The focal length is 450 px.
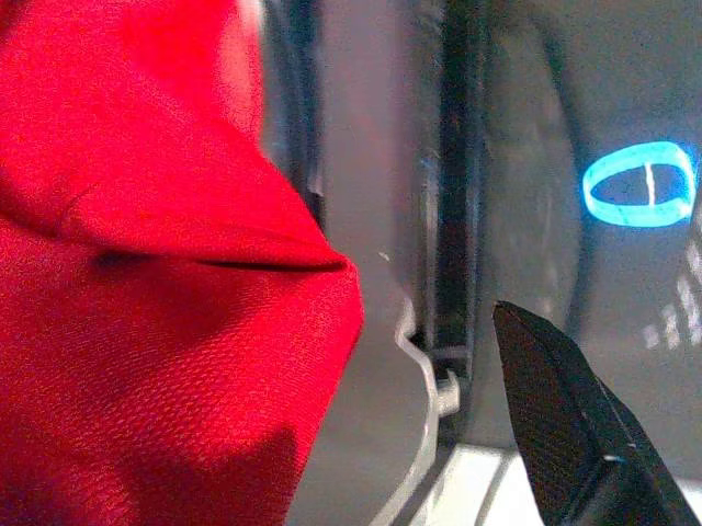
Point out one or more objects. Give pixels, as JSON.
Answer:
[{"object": "red cloth", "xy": [143, 274]}]

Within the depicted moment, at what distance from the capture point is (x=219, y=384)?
7.4cm

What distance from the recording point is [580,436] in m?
0.069

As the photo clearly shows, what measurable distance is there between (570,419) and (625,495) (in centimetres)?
1.2

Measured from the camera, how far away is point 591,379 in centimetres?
7.6

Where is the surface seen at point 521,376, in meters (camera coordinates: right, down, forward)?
(0.035, 0.025, 0.091)

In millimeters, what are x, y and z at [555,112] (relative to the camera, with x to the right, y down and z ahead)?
(112, -80, 241)

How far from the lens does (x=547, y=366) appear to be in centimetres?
7.9

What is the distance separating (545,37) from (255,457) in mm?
262

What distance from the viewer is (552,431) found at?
0.077 meters

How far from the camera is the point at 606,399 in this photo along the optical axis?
73 millimetres

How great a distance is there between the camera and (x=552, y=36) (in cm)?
24.3

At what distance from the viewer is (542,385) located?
82mm
